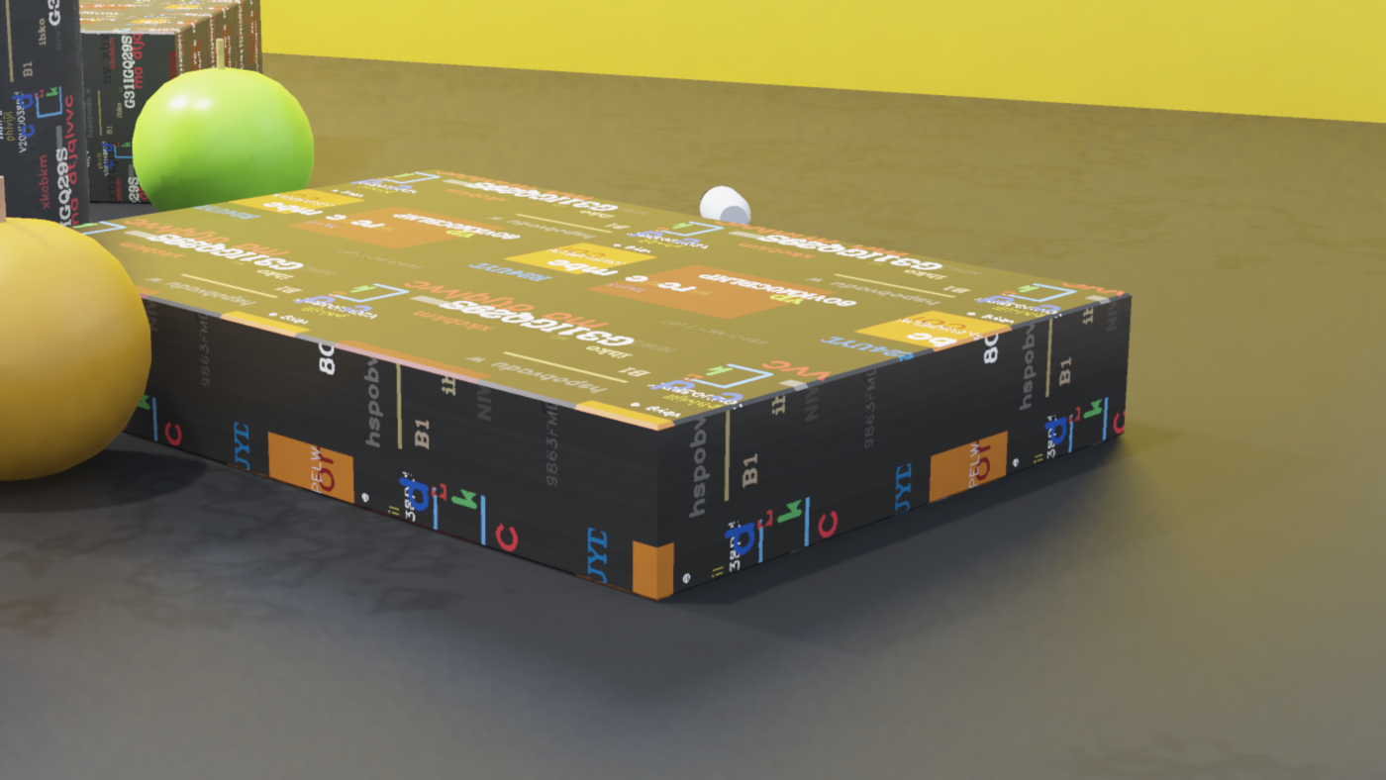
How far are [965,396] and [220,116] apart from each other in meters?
0.351

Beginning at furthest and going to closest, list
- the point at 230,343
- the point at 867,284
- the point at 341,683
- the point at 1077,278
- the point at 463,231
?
the point at 1077,278 → the point at 463,231 → the point at 867,284 → the point at 230,343 → the point at 341,683

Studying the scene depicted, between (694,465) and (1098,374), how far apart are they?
14.7 cm

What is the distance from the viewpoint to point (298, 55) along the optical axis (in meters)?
1.329

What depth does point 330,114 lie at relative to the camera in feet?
3.687

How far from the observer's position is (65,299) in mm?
542

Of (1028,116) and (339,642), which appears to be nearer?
(339,642)

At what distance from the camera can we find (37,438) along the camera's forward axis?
1.785 feet

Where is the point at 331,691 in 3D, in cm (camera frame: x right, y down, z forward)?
(-6.5, 5.4, 44.3)

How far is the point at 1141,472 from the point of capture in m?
0.582

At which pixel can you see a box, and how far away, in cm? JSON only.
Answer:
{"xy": [603, 369], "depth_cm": 52.4}

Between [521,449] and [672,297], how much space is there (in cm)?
9.6

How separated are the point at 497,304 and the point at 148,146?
283 millimetres

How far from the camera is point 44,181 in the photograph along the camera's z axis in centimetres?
73.7

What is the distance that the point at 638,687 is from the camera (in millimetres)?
446

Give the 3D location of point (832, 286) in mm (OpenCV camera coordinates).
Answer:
(34, -25, 607)

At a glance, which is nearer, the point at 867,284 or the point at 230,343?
the point at 230,343

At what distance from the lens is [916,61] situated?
1210 millimetres
